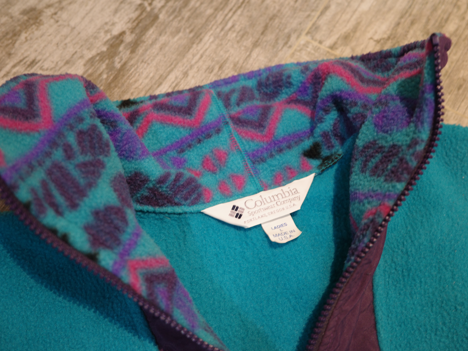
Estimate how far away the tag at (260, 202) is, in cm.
34.8
